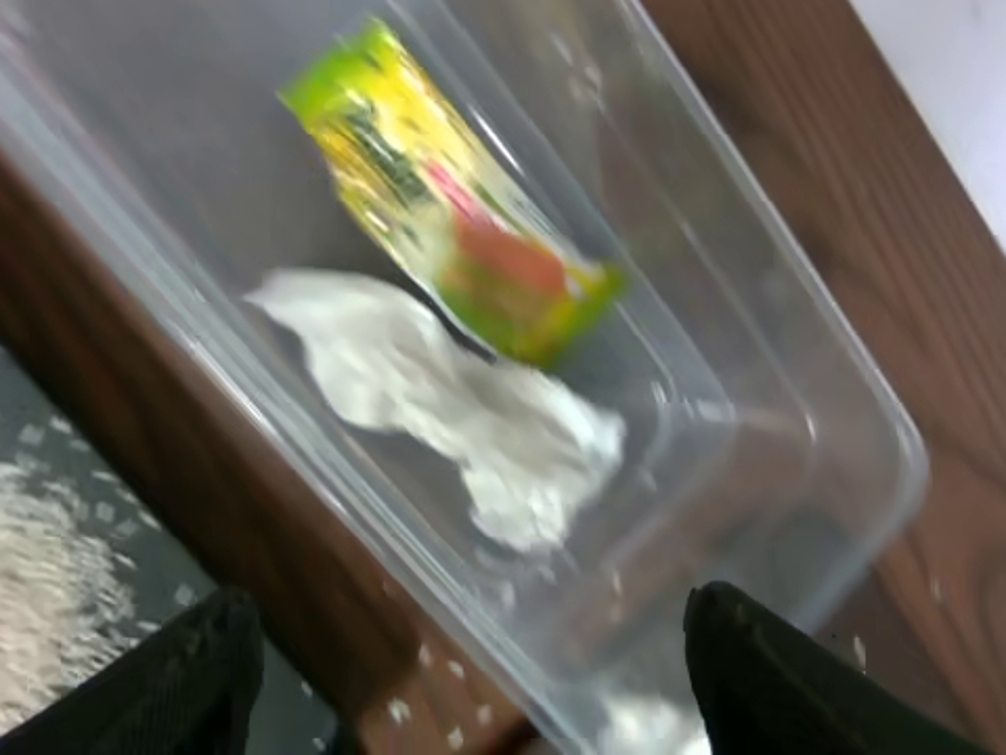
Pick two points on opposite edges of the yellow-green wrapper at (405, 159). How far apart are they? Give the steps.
True span ≈ 12.8 cm
Endpoints: (314, 62), (574, 339)
Span in pixels = √((574 − 314)² + (339 − 62)²) = 380 px
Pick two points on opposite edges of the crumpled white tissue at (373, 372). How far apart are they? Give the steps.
True span ≈ 14.2 cm
Endpoints: (245, 298), (590, 497)
Span in pixels = √((590 − 245)² + (497 − 298)²) = 398 px
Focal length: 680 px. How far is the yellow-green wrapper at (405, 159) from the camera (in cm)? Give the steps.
Depth = focal length × true span ÷ span in pixels = 680 × 12.8 ÷ 380 = 22.9 cm
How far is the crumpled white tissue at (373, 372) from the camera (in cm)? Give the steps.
Depth = focal length × true span ÷ span in pixels = 680 × 14.2 ÷ 398 = 24.3 cm
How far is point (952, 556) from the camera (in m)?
0.330
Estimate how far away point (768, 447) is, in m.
0.300
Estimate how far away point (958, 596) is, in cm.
33.2
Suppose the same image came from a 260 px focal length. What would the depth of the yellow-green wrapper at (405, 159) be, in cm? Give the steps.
Depth = focal length × true span ÷ span in pixels = 260 × 12.8 ÷ 380 = 8.8 cm
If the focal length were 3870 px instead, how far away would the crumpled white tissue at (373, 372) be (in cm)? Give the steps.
Depth = focal length × true span ÷ span in pixels = 3870 × 14.2 ÷ 398 = 138.1 cm
